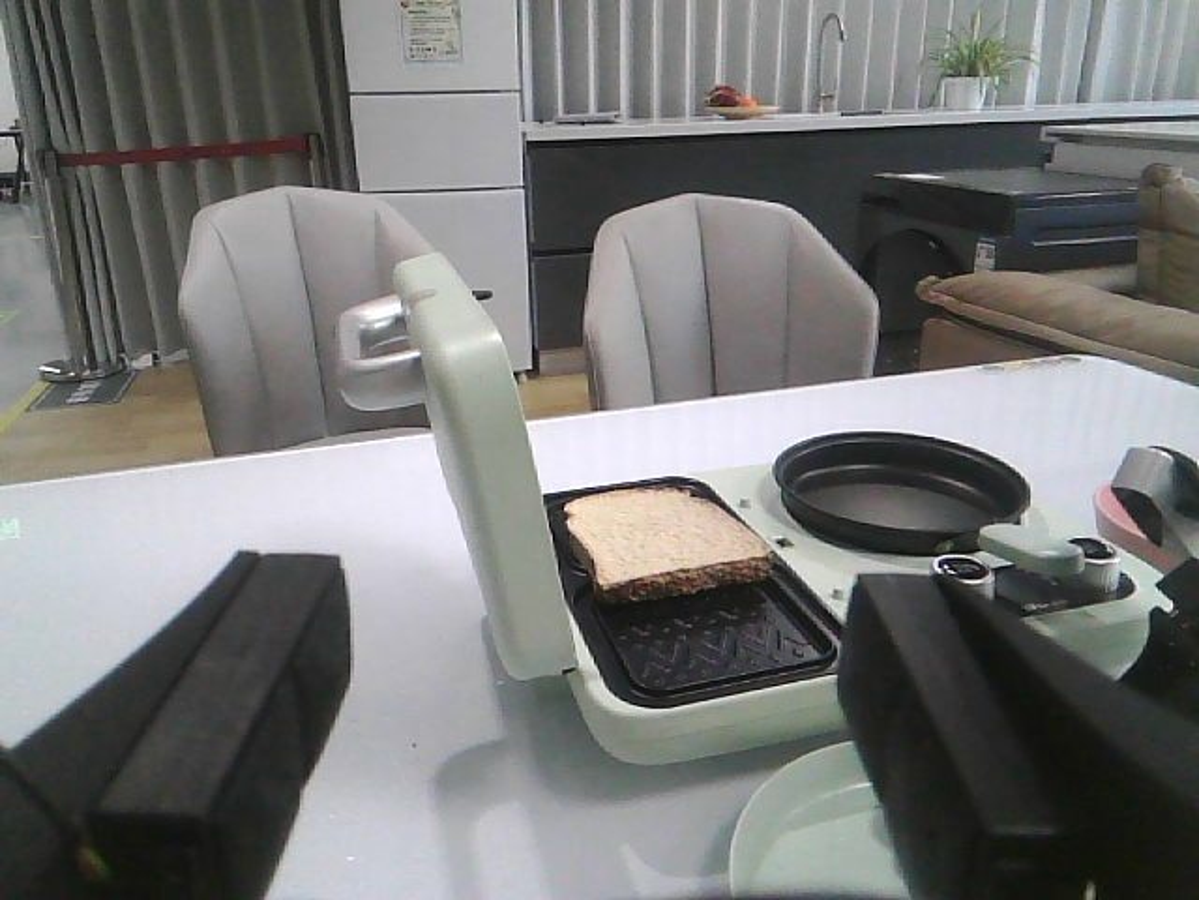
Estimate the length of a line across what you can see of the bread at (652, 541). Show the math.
Real size ≈ 10.8 cm
Opposite edges: (575, 551), (750, 529)
Size in pixels = sqrt((750 - 575)^2 + (551 - 529)^2) = 176 px
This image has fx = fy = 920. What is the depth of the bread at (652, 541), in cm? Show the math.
Depth = focal length * real size / size in pixels = 920 * 10.8 / 176 = 56.5 cm
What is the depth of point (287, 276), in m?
1.690
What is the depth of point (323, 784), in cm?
47.3
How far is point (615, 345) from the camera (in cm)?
138.8
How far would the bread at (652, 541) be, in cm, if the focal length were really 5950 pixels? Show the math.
Depth = focal length * real size / size in pixels = 5950 * 10.8 / 176 = 365.1 cm
